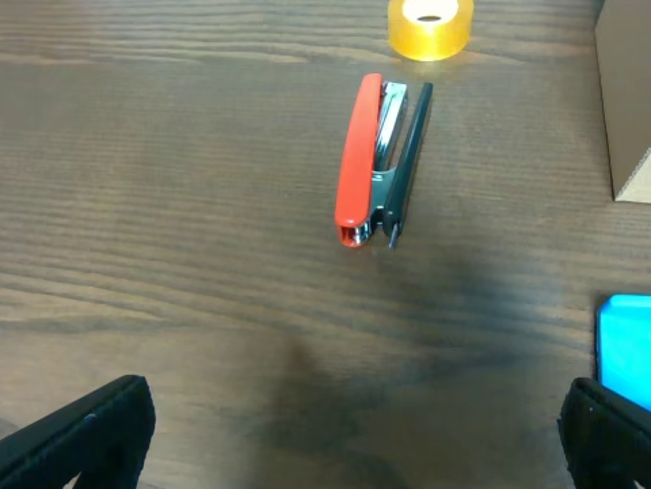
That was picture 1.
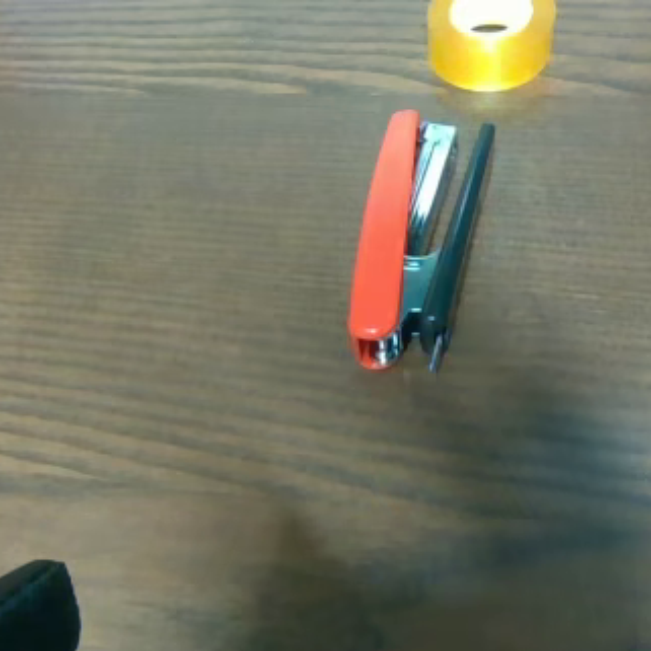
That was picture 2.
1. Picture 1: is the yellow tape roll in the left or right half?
Right.
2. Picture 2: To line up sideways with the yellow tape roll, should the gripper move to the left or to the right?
Right.
